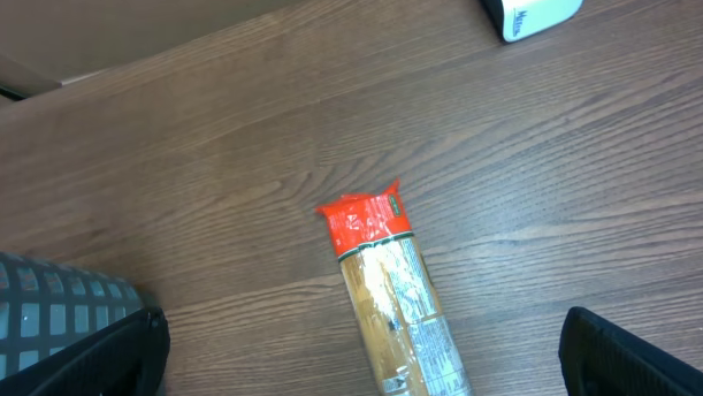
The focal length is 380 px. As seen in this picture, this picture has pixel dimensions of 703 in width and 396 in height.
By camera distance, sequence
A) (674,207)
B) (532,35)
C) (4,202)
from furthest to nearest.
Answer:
1. (4,202)
2. (532,35)
3. (674,207)

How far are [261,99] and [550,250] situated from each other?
15.17 inches

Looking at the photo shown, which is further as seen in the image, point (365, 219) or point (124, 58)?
point (124, 58)

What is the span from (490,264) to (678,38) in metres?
0.314

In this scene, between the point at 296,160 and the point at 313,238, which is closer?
the point at 313,238

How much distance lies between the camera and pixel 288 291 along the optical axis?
41.5 cm

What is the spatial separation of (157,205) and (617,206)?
0.529 metres

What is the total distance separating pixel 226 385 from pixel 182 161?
0.281 m

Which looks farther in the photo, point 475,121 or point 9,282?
point 475,121

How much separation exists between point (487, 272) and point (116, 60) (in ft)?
2.141

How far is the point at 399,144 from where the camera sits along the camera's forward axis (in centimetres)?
42.9

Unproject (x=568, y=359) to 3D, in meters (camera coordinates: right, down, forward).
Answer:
(0.049, 0.037, 0.083)

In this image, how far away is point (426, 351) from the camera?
0.329 metres

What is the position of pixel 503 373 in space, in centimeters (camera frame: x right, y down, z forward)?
(14.1, 16.3, 34.3)

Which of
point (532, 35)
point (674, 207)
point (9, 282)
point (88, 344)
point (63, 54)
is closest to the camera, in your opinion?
point (88, 344)

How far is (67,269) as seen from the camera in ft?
1.134

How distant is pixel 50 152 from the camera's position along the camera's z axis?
0.563 m

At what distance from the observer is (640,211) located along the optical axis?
35.0 centimetres

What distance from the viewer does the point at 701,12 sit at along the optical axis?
38.6 cm

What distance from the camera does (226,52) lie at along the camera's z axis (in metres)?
0.531

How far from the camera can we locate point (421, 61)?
17.74 inches

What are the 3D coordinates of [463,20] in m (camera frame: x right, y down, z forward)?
(0.137, -0.218, 0.452)
